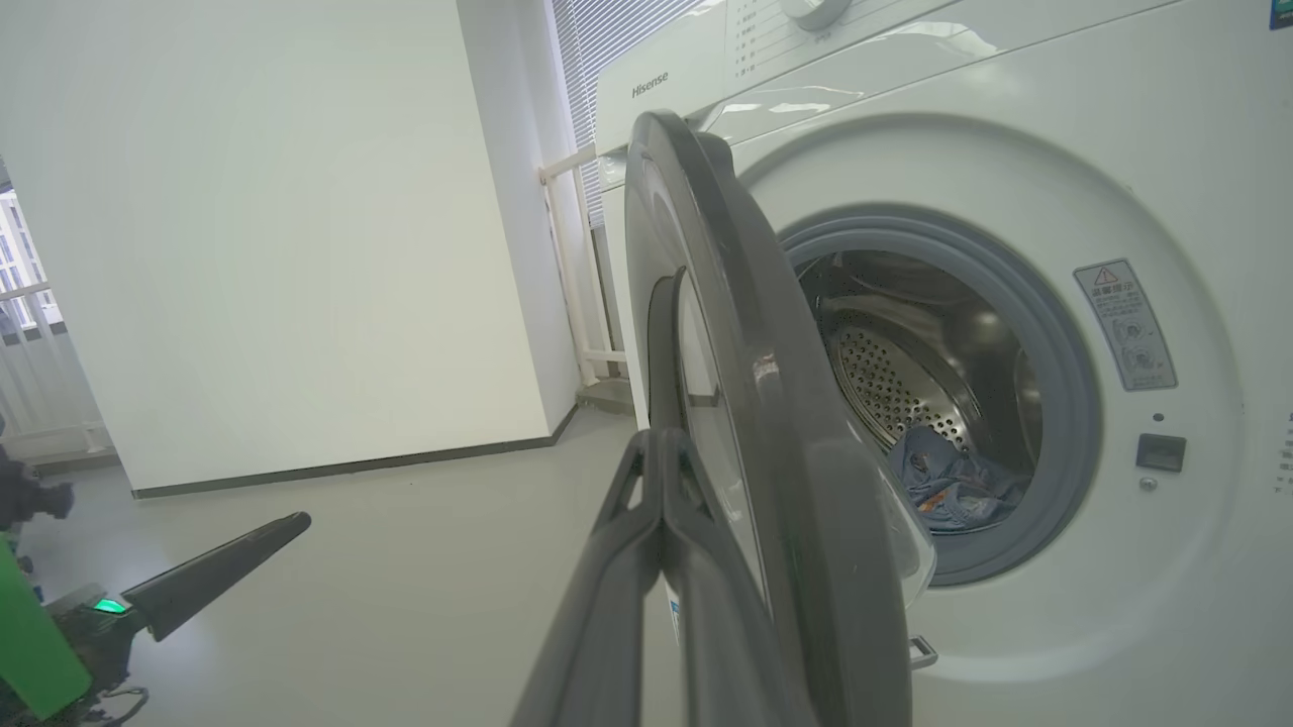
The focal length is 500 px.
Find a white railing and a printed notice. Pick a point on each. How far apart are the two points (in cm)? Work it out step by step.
White railing: at (577, 250), depth ≈ 180.3 cm
Printed notice: at (1111, 286), depth ≈ 27.7 cm
Offset across the image ≈ 62.3 cm
Depth offset = 180.3 - 27.7 = 152.6 cm
Total distance = sqrt(offset across the image^2 + depth offset^2) = sqrt(62.3^2 + 152.6^2) = 164.8 cm
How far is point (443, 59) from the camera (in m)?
1.434
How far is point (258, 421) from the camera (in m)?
1.695
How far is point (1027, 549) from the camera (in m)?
0.345
